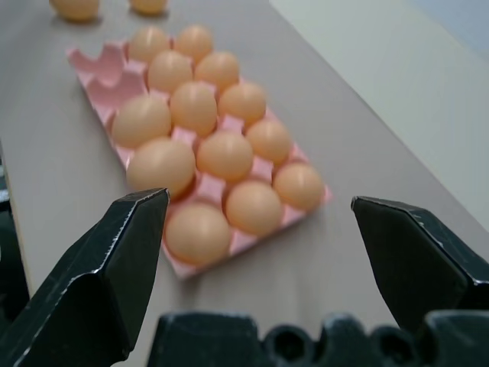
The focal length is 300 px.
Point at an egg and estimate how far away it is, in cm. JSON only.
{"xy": [197, 231], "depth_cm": 18.3}
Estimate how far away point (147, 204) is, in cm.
8.0
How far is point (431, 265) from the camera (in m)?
0.07
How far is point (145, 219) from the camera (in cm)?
7.8
